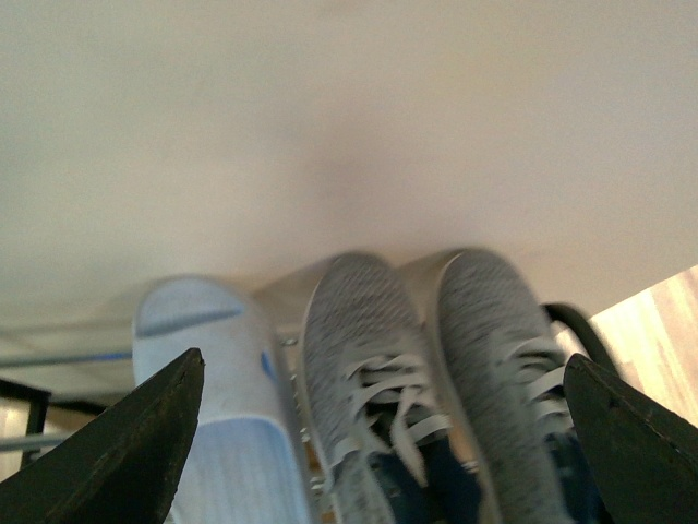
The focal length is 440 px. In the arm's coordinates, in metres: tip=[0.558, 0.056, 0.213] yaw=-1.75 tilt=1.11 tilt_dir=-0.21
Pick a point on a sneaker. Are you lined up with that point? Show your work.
Sneaker: pixel (369, 404)
Going straight down, the gripper lands at: (344, 473)
Gap right in the picture: about 0.013 m
Gap up in the picture: about 0.032 m
Picture right, in the arm's axes = (cos(yaw), sin(yaw)) = (cos(-1.75), sin(-1.75)) = (-0.178, -0.984)
Picture up, in the arm's axes = (-sin(yaw), cos(yaw)) = (0.984, -0.178)
Move = gap right * picture right + gap up * picture up = 0.013 * (-0.178, -0.984) + 0.032 * (0.984, -0.178) = (0.029, -0.018) m
New position = tip + move = (0.558, 0.056) + (0.029, -0.018) = (0.587, 0.038) m
Length of the move = sqrt(0.029^2 + (-0.018)^2) = 0.034 m
Lined up (within 0.02 m)? 0.034 >= 0.02, so no
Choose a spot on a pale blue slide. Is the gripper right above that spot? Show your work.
Pale blue slide: pixel (245, 469)
Going straight down, the gripper lands at: (344, 473)
Gap right in the picture: about -0.060 m
Gap up in the picture: about 0.006 m
Picture right, in the arm's axes = (cos(yaw), sin(yaw)) = (cos(-1.75), sin(-1.75)) = (-0.178, -0.984)
Picture up, in the arm's axes = (-sin(yaw), cos(yaw)) = (0.984, -0.178)
Move = gap right * picture right + gap up * picture up = -0.060 * (-0.178, -0.984) + 0.006 * (0.984, -0.178) = (0.017, 0.058) m
New position = tip + move = (0.558, 0.056) + (0.017, 0.058) = (0.575, 0.114) m
Length of the move = sqrt(0.017^2 + 0.058^2) = 0.060 m
Lined up (within 0.02 m)? 0.060 >= 0.02, so no
